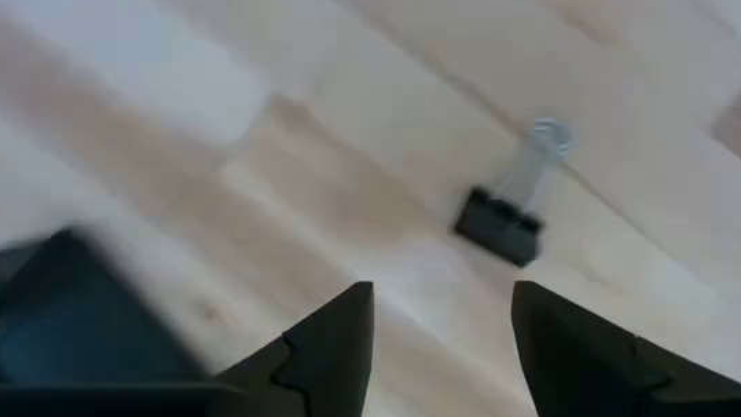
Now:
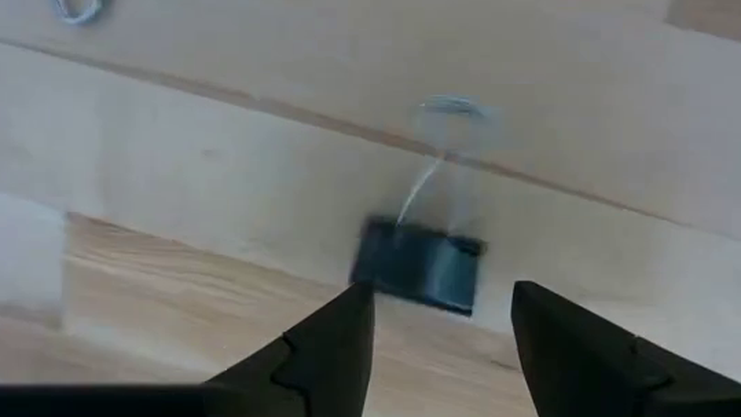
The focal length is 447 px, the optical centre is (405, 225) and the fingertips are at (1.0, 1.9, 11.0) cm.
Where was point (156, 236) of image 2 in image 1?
[330, 133]
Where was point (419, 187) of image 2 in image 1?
[517, 173]
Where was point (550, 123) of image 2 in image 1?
[614, 158]
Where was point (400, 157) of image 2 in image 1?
[513, 148]
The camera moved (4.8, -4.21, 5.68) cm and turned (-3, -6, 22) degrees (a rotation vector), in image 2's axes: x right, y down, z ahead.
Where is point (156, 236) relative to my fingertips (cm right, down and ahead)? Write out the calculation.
Same point in image 1: (330, 133)
Lens distortion: small
Corrected for the turn = (330, 133) rotated by (3, 6, -22) degrees = (343, 136)
Parallax in x = 343 - 156 = 187 px
Pixels from centre = 343 - 405 = -62 px
Depth = (focal length · move right - pixels from centre · move ahead) / parallax = (447 · 4.8 - (-62) · 5.68) / 187 = (2145.6 - (-352.16)) / 187 = 2497.76 / 187 = 13.4 cm
Right of the camera = (x - centre x) · depth / focal length = (156 - 405) · 13.4 / 447 = -7.5 cm
Down from the camera = (y - centre y) · depth / focal length = (236 - 225) · 13.4 / 447 = 0.3 cm
From the fingertips = (right, down, depth) - fingertips = (-7.5, 0.3, 13.4) - (1.0, 1.9, 11.0) = (-8.5, -1.6, 2.4) cm
Between the fingers? no
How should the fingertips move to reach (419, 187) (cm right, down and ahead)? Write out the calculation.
Same point in image 1: (517, 173)
Lens distortion: small
Corrected for the turn = (517, 173) rotated by (3, 6, -22) degrees = (535, 99)
Parallax in x = 535 - 419 = 116 px
Pixels from centre = 535 - 405 = 130 px
Depth = (focal length · move right - pixels from centre · move ahead) / parallax = (447 · 4.8 - 130 · 5.68) / 116 = (2145.6 - 738.4) / 116 = 1407.2 / 116 = 12.1 cm
Right of the camera = (x - centre x) · depth / focal length = (419 - 405) · 12.1 / 447 = 0.4 cm
Down from the camera = (y - centre y) · depth / focal length = (187 - 225) · 12.1 / 447 = -1.0 cm
From the fingertips = (right, down, depth) - fingertips = (0.4, -1.0, 12.1) - (1.0, 1.9, 11.0) = (-0.6, -2.9, 1.1) cm
Between the fingers? no
